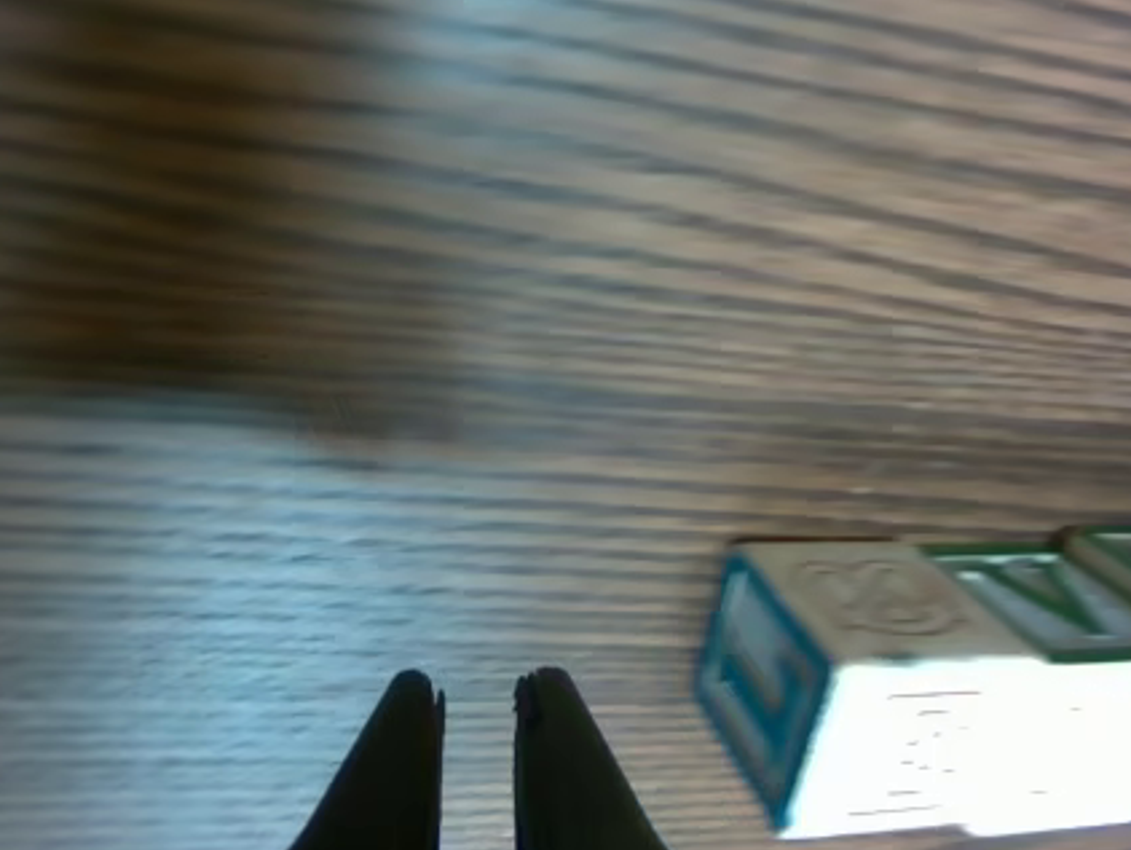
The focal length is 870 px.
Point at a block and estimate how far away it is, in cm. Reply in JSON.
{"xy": [867, 671], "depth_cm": 10.5}
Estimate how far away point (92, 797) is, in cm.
12.8
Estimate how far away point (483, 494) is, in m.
0.120
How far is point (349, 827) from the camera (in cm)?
6.3
